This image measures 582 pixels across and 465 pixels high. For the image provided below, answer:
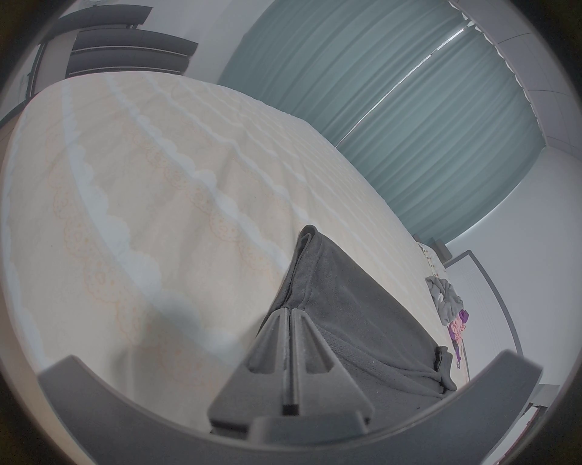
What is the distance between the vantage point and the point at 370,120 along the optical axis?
112.8cm

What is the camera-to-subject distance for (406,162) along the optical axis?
3.939 feet

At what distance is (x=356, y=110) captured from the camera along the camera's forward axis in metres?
1.118

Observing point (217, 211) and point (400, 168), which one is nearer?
point (217, 211)

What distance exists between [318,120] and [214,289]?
5.386 feet

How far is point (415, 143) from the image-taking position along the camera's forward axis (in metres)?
1.080

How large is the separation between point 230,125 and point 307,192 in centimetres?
16.3

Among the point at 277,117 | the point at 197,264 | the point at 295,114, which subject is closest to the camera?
the point at 197,264

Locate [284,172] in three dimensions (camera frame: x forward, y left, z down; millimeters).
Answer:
(218, 9, -87)

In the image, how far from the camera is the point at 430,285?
536 mm

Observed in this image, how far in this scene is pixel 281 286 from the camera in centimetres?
11.2

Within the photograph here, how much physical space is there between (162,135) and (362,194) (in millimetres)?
603

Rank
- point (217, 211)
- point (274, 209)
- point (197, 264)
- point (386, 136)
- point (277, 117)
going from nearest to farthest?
point (197, 264), point (217, 211), point (274, 209), point (277, 117), point (386, 136)

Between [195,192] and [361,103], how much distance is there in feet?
5.377

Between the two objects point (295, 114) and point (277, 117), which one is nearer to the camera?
point (277, 117)

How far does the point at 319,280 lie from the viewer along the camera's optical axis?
133 mm

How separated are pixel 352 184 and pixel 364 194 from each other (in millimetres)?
83

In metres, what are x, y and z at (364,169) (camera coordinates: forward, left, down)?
(1.375, -0.716, -0.612)

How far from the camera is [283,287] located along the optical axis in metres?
0.111

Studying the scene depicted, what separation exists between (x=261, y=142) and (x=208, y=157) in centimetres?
13.1

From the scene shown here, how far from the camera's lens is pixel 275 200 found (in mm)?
165

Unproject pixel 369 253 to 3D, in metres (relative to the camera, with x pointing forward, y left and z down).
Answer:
(0.256, -0.138, 0.036)

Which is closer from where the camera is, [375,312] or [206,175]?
[206,175]
